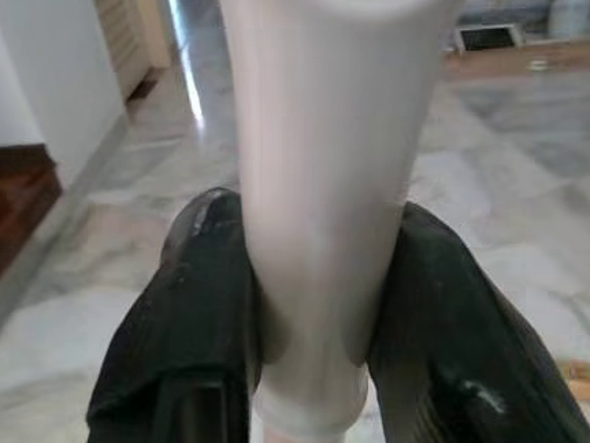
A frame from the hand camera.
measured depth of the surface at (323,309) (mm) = 77
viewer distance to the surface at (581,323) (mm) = 1054
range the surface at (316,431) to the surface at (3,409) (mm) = 1085
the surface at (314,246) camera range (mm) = 69
